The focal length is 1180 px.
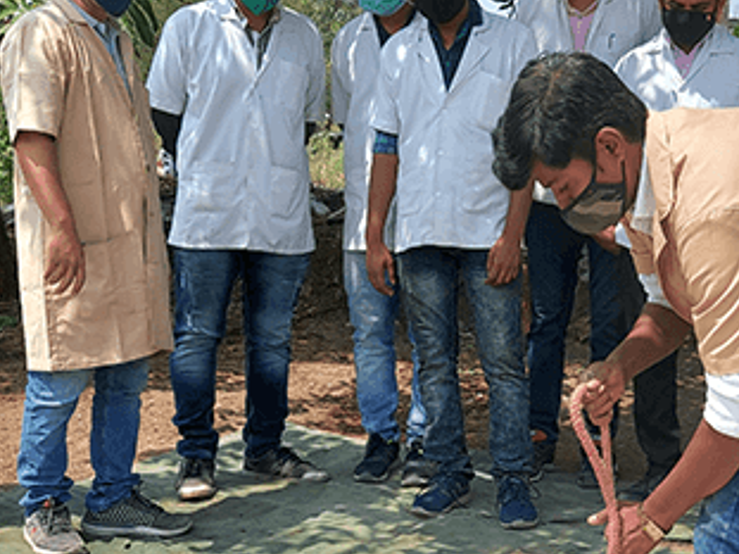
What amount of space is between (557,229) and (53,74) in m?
1.71

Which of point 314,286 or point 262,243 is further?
point 314,286

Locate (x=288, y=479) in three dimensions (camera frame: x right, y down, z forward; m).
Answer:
(-0.28, 0.71, 4.17)

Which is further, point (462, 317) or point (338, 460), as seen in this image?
point (462, 317)

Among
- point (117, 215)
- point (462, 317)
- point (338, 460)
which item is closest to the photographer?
point (117, 215)

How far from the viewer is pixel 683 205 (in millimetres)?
2015

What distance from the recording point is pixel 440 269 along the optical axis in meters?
3.85

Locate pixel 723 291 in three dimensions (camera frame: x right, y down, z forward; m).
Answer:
(0.60, 0.02, 2.00)

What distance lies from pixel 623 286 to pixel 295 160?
1188 millimetres

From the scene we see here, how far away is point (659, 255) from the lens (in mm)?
2147

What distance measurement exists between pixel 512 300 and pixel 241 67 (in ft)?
3.91

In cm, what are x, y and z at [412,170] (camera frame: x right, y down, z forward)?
(14, -34, 384)

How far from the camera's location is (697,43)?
388cm

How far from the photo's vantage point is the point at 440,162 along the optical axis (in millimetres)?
3786

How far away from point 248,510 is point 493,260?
44.9 inches

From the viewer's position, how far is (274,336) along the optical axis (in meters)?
4.07

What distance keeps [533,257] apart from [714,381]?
206 centimetres

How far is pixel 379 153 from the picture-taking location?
396 centimetres

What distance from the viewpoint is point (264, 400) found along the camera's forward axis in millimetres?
4169

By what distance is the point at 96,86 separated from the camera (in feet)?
11.4

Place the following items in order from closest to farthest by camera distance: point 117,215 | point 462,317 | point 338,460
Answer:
1. point 117,215
2. point 338,460
3. point 462,317

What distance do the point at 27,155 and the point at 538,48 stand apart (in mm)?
1707
